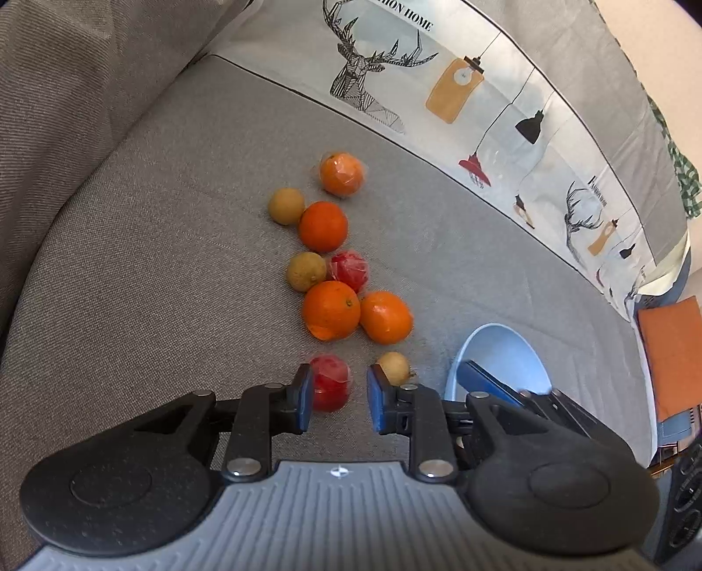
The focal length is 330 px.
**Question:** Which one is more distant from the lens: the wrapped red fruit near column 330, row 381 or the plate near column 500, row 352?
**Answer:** The plate

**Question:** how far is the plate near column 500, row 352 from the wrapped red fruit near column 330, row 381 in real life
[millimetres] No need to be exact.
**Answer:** 210mm

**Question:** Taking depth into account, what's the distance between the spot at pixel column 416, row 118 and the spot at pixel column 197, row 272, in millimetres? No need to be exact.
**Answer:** 411mm

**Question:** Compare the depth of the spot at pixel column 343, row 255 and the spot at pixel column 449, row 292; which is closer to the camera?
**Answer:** The spot at pixel column 343, row 255

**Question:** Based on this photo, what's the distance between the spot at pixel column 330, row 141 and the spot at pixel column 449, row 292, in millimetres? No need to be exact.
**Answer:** 200mm

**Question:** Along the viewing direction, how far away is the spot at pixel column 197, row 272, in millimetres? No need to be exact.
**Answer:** 185mm

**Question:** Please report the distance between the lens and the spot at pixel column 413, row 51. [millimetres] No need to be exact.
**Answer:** 380mm

